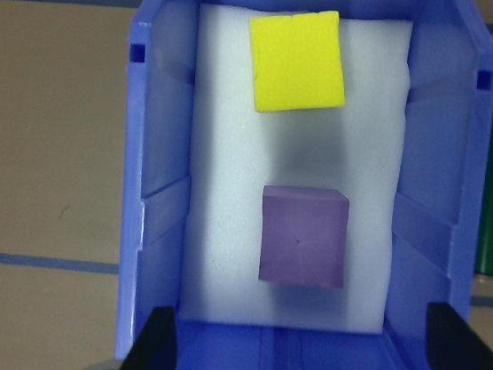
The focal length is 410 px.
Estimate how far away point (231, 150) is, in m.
0.332
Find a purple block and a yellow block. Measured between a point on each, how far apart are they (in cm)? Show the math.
Purple block: at (303, 236), depth ~ 27.5 cm
Yellow block: at (298, 60), depth ~ 26.6 cm
Gap across the image ~ 11.6 cm
Depth gap = 27.5 - 26.6 = 0.9 cm
Distance = sqrt(gap across the image**2 + depth gap**2) = sqrt(11.6**2 + 0.9**2) = 11.6 cm
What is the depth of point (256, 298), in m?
0.339
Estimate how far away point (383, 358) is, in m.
0.318
